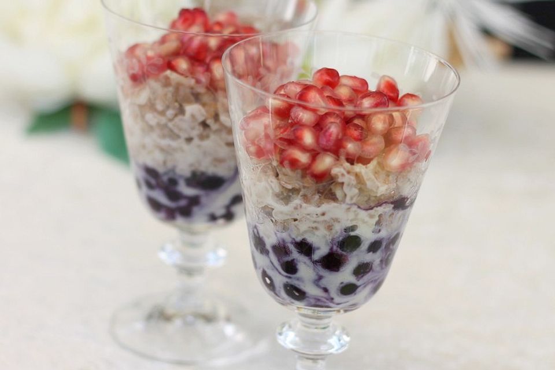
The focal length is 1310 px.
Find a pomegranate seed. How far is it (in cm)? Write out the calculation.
Pixel: (295, 158)
Edges: (280, 158), (311, 159)
Size in the image = sqrt((311 - 280)^2 + (159 - 158)^2) = 31 px
True size: about 1.0 cm
Depth = focal length * true size / size in the image = 1310 * 1.0 / 31 = 42.3 cm
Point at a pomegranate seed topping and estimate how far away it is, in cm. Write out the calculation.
Pixel: (398, 158)
Edges: (383, 163), (414, 152)
Size in the image = sqrt((414 - 383)^2 + (163 - 152)^2) = 33 px
True size: about 1.1 cm
Depth = focal length * true size / size in the image = 1310 * 1.1 / 33 = 43.7 cm
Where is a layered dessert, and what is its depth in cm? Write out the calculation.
Pixel: (330, 186)
Edges: (308, 306), (350, 77)
Size in the image = sqrt((350 - 308)^2 + (306 - 77)^2) = 233 px
True size: about 7.9 cm
Depth = focal length * true size / size in the image = 1310 * 7.9 / 233 = 44.4 cm
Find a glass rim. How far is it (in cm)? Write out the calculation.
Pixel: (336, 107)
Edges: (223, 62), (459, 81)
Size in the image = sqrt((459 - 223)^2 + (81 - 62)^2) = 237 px
True size: about 8.0 cm
Depth = focal length * true size / size in the image = 1310 * 8.0 / 237 = 44.2 cm
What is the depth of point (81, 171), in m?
0.694
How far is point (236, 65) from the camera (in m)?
0.477
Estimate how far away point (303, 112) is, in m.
0.428
